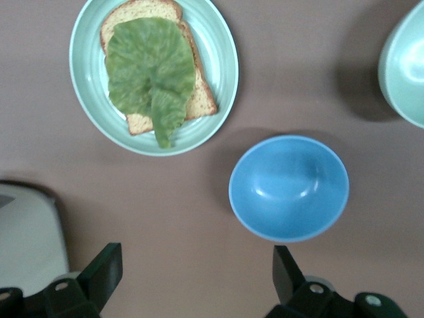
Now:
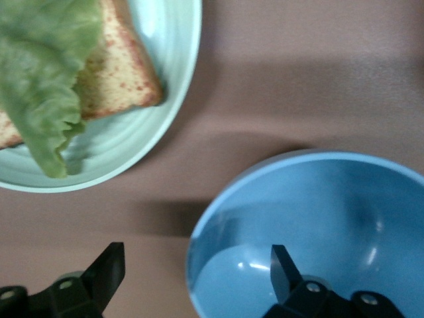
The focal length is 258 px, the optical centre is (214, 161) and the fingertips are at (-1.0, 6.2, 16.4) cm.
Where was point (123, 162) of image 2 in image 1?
[197, 142]
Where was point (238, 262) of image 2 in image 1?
[252, 188]
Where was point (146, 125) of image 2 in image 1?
[208, 123]
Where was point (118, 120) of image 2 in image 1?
[193, 121]
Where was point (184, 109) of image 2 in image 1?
[228, 117]
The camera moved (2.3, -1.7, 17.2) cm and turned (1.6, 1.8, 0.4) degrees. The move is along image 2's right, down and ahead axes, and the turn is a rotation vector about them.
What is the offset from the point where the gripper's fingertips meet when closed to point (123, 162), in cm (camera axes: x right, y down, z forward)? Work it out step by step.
In image 1: (197, 142)
Lens distortion: small
Without the rotation = (197, 142) rotated by (-1.6, -1.8, -0.4) degrees = (189, 149)
Disparity in x = 189 - 123 = 66 px
Pixels from centre = 189 - 214 = -25 px
Depth = (focal length * move right - pixels from centre * move ahead) / disparity = (258 * 2.3 - (-25) * 17.2) / 66 = (593.4 - (-430)) / 66 = 1023.4 / 66 = 15.5 cm
Right of the camera = (x - centre x) * depth / focal length = (123 - 214) * 15.5 / 258 = -5.5 cm
Down from the camera = (y - centre y) * depth / focal length = (162 - 161) * 15.5 / 258 = 0.1 cm
Offset = (right, down, depth) - fingertips = (-5.5, 0.1, 15.5) - (-1.0, 6.2, 16.4) = (-4.5, -6.1, -0.9) cm
Between the fingers? no
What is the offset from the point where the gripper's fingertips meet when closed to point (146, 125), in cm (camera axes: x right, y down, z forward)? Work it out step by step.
In image 1: (208, 123)
Lens distortion: small
Without the rotation = (208, 123) rotated by (-1.6, -1.8, -0.4) degrees = (200, 130)
Disparity in x = 200 - 146 = 54 px
Pixels from centre = 200 - 214 = -14 px
Depth = (focal length * move right - pixels from centre * move ahead) / disparity = (258 * 2.3 - (-14) * 17.2) / 54 = (593.4 - (-240.8)) / 54 = 834.2 / 54 = 15.4 cm
Right of the camera = (x - centre x) * depth / focal length = (146 - 214) * 15.4 / 258 = -4.1 cm
Down from the camera = (y - centre y) * depth / focal length = (125 - 161) * 15.4 / 258 = -2.1 cm
Offset = (right, down, depth) - fingertips = (-4.1, -2.1, 15.4) - (-1.0, 6.2, 16.4) = (-3.1, -8.3, -1.0) cm
Between the fingers? no
